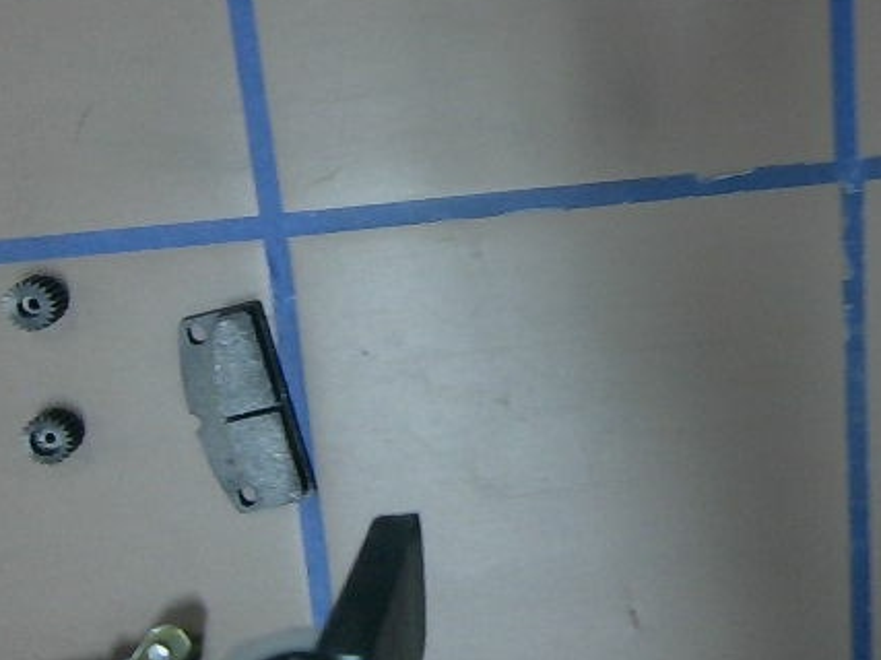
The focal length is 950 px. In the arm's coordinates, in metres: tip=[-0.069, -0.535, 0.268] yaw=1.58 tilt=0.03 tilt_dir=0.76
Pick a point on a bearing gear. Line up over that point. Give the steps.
Bearing gear: pixel (34, 302)
Where the gripper would land: (593, 251)
Gap right in the image ≈ -0.249 m
Gap up in the image ≈ -0.019 m
Image right, in the arm's axes = (cos(yaw), sin(yaw)) = (cos(1.58), sin(1.58)) = (-0.009, 1.000)
Image up, in the arm's axes = (-sin(yaw), cos(yaw)) = (-1.000, -0.009)
Move = gap right × image right + gap up × image up = -0.249 × (-0.009, 1.000) + (-0.019) × (-1.000, -0.009) = (0.021, -0.249) m
Goal = tip + move = (-0.069, -0.535) + (0.021, -0.249) = (-0.048, -0.784) m
Distance to move = √(0.021² + (-0.249)²) = 0.250 m
Lined up before moving (within 0.02 m)? 0.250 ≥ 0.02, so no
